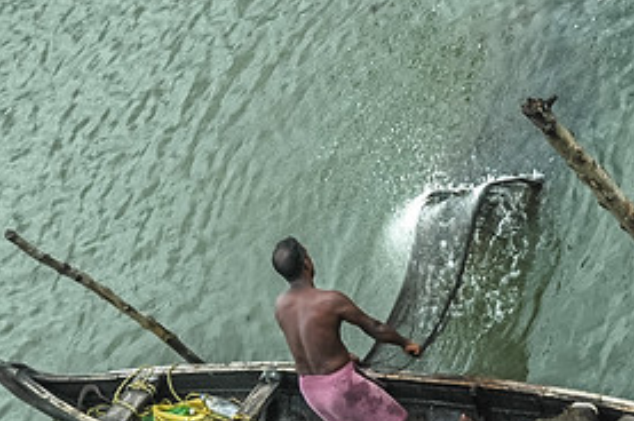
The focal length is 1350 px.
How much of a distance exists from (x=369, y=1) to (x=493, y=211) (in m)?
3.55

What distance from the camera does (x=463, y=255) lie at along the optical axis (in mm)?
10756

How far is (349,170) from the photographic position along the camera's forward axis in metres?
12.4

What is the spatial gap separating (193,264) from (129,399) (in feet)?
5.67

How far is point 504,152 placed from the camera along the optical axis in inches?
462

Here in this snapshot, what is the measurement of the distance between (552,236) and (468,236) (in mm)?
704

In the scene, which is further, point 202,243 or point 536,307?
point 202,243

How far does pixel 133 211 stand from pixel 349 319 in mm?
4649

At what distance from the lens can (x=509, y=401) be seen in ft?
31.4

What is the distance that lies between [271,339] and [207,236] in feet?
4.75

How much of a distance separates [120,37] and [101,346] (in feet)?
14.1

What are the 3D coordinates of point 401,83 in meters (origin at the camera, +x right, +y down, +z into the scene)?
(0.81, -1.21, 12.92)

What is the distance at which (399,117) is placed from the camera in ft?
41.5

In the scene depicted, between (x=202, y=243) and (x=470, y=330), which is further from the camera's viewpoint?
(x=202, y=243)

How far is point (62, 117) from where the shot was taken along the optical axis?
47.7 ft

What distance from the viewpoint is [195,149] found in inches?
531

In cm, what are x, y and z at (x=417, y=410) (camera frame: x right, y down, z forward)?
(76, 151, 1010)

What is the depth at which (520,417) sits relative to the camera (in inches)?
377

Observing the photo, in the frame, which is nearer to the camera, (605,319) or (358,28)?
(605,319)

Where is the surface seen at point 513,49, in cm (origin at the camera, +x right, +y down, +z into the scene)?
(182, -149, 1254)

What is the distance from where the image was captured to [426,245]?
1109 centimetres
